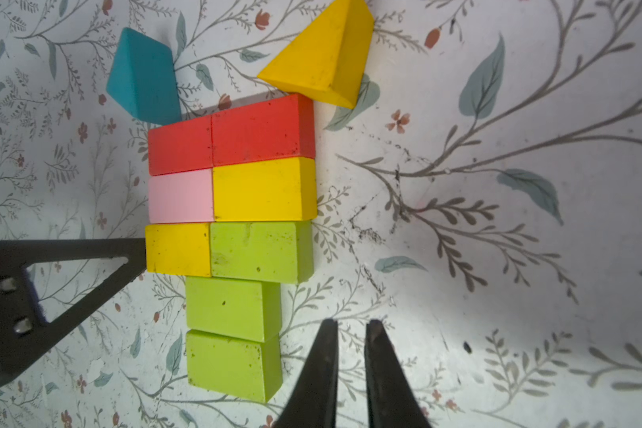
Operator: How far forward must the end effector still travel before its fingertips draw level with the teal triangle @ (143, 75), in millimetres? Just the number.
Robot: 118
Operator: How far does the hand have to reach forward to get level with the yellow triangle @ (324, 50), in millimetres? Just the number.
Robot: 60
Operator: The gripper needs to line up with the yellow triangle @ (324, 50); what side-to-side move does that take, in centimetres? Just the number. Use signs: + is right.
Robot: -1.2
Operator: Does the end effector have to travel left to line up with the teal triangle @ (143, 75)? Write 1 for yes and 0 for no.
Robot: 1
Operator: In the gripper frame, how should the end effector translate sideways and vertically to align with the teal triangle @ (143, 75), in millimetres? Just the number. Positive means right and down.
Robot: [-135, -70]
